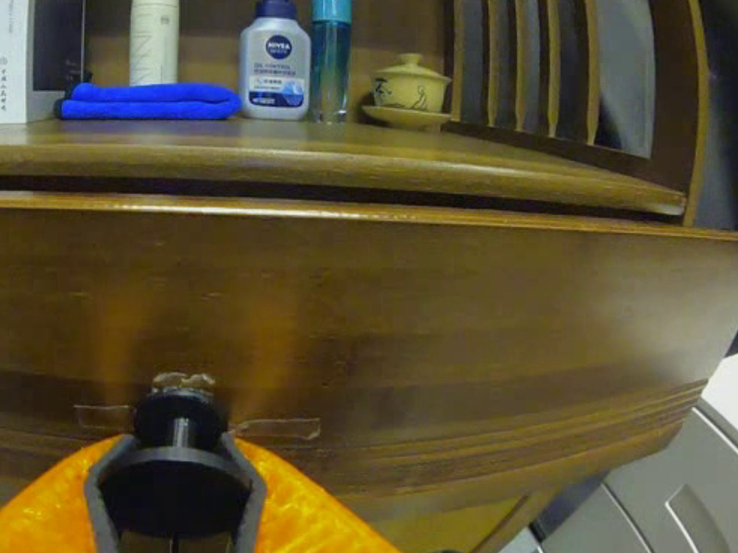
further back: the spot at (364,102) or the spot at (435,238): spot at (364,102)
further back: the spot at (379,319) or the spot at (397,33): spot at (397,33)
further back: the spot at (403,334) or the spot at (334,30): spot at (334,30)
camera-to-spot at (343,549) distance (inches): 3.6
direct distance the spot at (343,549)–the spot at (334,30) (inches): 17.1
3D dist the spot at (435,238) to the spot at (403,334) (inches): 1.5
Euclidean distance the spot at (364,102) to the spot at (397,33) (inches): 4.1
